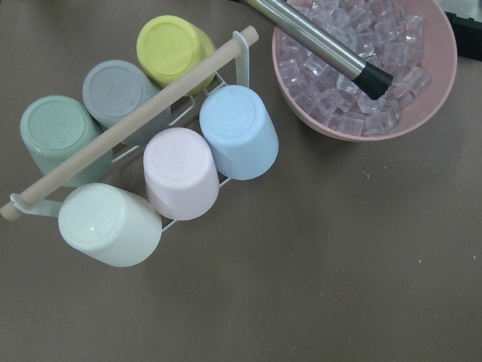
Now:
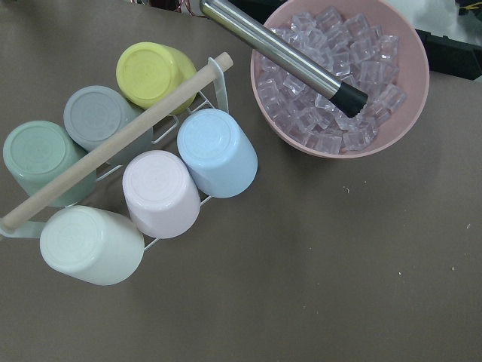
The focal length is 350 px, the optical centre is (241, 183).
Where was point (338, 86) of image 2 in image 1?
[363, 66]
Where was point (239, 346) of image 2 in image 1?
[255, 333]
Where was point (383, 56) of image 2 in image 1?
[408, 37]
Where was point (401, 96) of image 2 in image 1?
[426, 79]
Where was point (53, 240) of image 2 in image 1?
[72, 217]
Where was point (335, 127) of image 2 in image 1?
[356, 110]
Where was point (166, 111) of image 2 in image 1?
[188, 86]
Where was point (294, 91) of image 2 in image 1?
[315, 72]
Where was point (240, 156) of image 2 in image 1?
[263, 135]
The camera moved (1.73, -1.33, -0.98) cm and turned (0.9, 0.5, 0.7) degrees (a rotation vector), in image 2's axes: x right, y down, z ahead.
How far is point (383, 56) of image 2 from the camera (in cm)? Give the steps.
Match in image 1: (408, 37)
Lens distortion: small
Without the rotation = (408, 37) rotated by (-0.9, -0.5, -0.7) degrees = (401, 42)
Parallax in x = 401 - 383 = 18 px
Pixels from centre = 401 - 241 = 160 px
Depth = (focal length * move right - pixels from centre * move ahead) / parallax = (350 * 1.73 - 160 * (-0.98)) / 18 = (605.5 - (-156.8)) / 18 = 762.3 / 18 = 42.3 cm
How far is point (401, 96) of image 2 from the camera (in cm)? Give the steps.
Match in image 1: (426, 79)
Lens distortion: small
Without the rotation = (426, 79) rotated by (-0.9, -0.5, -0.7) degrees = (420, 83)
Parallax in x = 420 - 401 = 19 px
Pixels from centre = 420 - 241 = 179 px
Depth = (focal length * move right - pixels from centre * move ahead) / parallax = (350 * 1.73 - 179 * (-0.98)) / 19 = (605.5 - (-175.42)) / 19 = 780.92 / 19 = 41.1 cm
